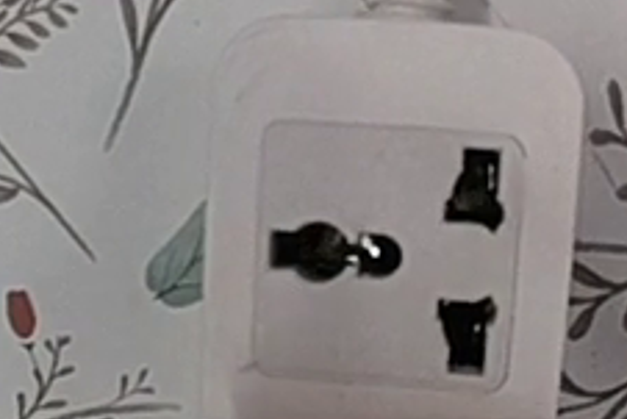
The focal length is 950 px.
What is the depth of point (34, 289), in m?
0.159
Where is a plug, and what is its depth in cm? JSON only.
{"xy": [398, 162], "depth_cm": 12.0}
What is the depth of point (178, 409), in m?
0.160
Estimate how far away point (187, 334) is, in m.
0.158
